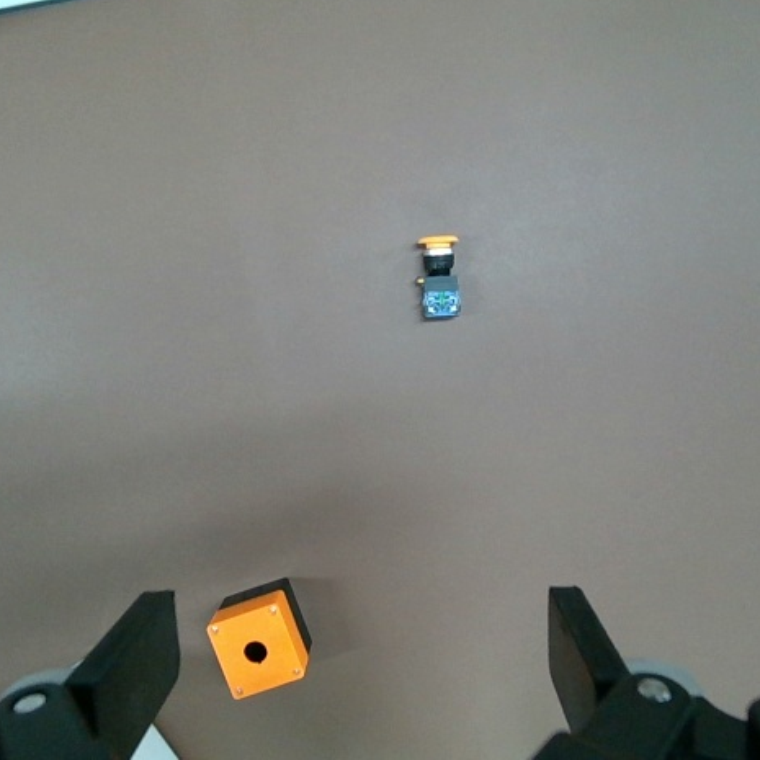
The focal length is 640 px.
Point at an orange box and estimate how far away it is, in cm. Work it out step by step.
Pixel: (262, 638)
Edge pixels: (244, 595), (276, 686)
Size in the image = sqrt((276 - 244)^2 + (686 - 595)^2) = 96 px
True size: about 9.0 cm
Depth = focal length * true size / size in the image = 640 * 9.0 / 96 = 60.0 cm
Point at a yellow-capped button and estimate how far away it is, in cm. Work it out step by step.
Pixel: (437, 280)
Edge pixels: (437, 236), (439, 319)
Size in the image = sqrt((439 - 437)^2 + (319 - 236)^2) = 83 px
True size: about 7.8 cm
Depth = focal length * true size / size in the image = 640 * 7.8 / 83 = 60.1 cm
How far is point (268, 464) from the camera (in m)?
0.64
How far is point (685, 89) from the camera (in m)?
0.61
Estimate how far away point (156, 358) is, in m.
0.63
